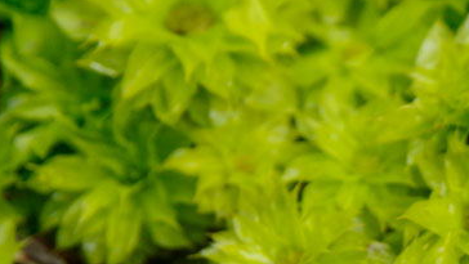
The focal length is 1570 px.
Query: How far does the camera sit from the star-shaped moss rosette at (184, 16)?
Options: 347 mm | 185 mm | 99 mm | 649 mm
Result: 99 mm
